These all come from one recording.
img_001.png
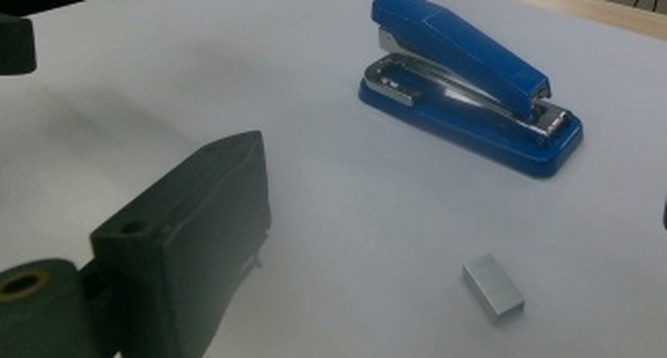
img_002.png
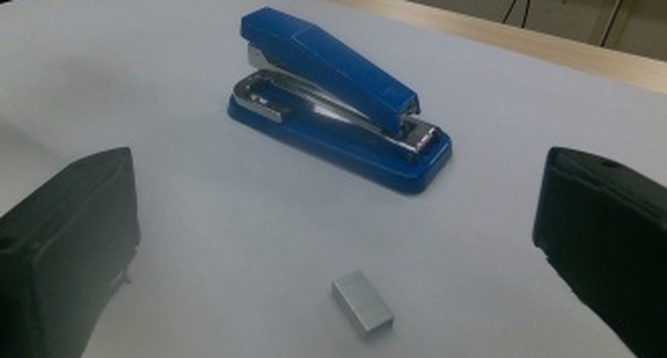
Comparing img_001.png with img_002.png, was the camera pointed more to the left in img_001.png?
yes
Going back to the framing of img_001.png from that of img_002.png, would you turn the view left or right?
left
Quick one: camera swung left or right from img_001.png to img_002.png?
right
